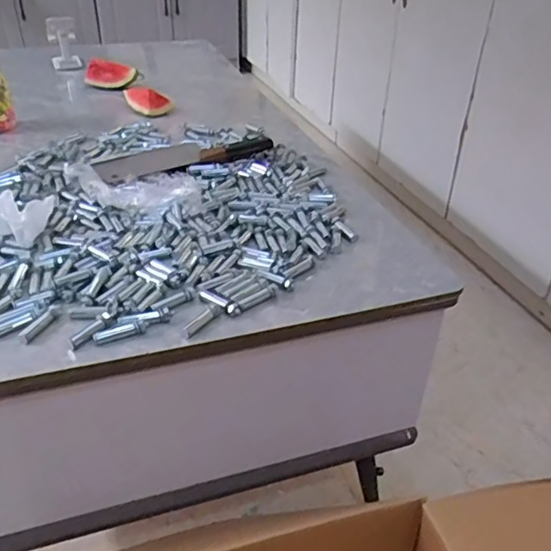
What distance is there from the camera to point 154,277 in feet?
2.08

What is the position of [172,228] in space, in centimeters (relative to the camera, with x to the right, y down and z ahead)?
(-13.4, -6.1, 71.9)

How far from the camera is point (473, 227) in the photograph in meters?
1.50

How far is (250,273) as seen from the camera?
2.086 ft

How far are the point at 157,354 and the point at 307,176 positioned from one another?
1.439 ft

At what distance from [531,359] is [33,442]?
1057 millimetres

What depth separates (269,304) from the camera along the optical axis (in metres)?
0.61

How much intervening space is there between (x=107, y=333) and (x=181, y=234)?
197 mm

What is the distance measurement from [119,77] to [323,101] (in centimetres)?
117.4

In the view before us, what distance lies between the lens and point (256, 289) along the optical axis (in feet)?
2.02

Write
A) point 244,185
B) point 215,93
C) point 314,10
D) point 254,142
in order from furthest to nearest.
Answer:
point 314,10 > point 215,93 > point 254,142 > point 244,185

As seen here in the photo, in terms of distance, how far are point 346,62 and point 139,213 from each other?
1.50 metres

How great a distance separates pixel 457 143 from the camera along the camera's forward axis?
1.48 m

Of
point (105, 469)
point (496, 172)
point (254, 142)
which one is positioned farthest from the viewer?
point (496, 172)

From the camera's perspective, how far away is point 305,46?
7.467ft

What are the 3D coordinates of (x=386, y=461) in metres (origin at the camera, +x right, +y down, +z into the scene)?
(0.196, 0.328, 0.974)

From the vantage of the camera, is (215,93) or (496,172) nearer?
(215,93)

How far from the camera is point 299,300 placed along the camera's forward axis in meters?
0.62

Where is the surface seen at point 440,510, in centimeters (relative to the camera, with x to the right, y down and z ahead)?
(17.9, 25.5, 59.9)

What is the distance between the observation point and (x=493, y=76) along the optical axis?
1.30m

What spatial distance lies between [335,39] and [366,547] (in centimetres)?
183.1

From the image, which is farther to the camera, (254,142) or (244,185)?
(254,142)

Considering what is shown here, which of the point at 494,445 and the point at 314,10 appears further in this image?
the point at 314,10
